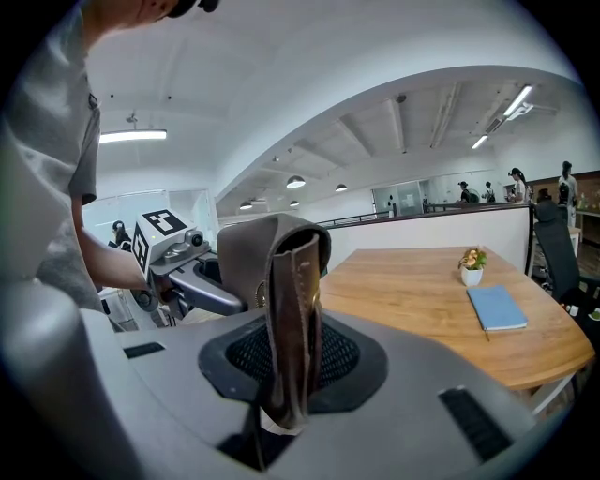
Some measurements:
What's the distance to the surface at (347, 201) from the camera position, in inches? Looks like 288.5 inches.
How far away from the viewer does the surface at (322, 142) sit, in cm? Somewhere near 435.5 centimetres.
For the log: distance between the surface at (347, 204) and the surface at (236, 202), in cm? approx 564.7 centimetres
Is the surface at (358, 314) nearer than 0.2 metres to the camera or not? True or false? false
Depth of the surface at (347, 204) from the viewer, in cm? About 736.7 centimetres from the camera.
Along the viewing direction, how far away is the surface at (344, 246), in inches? The depth is 51.9 inches.
